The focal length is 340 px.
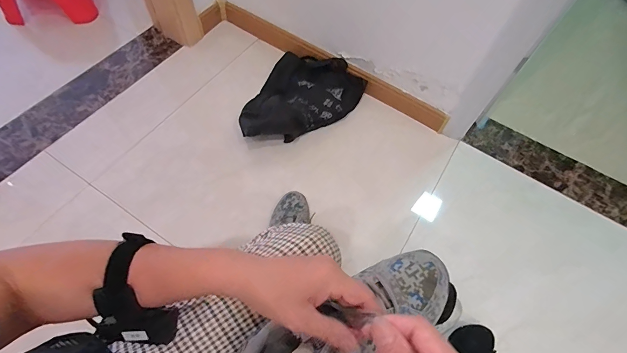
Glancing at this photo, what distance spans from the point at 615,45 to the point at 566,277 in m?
1.010

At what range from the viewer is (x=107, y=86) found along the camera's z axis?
43.96 inches

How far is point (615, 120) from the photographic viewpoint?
1.143 metres

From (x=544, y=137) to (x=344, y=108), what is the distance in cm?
67.1

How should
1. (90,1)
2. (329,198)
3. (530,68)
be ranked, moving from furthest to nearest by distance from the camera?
1. (90,1)
2. (530,68)
3. (329,198)

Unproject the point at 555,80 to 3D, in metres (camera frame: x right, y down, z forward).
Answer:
(0.849, -0.338, 1.181)

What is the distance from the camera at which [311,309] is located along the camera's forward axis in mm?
290

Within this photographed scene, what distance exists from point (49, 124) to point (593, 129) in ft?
5.728

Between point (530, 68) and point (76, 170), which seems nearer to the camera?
point (76, 170)

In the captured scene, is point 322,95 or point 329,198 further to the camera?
point 322,95

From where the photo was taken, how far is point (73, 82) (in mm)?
1141

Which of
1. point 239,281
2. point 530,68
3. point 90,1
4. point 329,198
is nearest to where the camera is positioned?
point 239,281

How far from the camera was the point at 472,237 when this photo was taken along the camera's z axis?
930 mm

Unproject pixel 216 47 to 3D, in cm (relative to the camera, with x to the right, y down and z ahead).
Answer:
(-34.9, -46.6, 122.3)

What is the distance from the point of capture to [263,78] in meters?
1.138

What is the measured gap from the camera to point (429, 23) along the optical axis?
1060 mm

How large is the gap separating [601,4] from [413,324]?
186.1 cm

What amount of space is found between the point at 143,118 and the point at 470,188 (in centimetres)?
105.4

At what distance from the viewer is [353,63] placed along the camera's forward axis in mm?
1100

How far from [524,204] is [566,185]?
16.3cm

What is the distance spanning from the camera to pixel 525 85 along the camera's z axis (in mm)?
1160

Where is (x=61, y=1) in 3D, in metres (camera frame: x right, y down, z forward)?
(-0.943, -0.654, 1.265)

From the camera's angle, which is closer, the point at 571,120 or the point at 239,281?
the point at 239,281
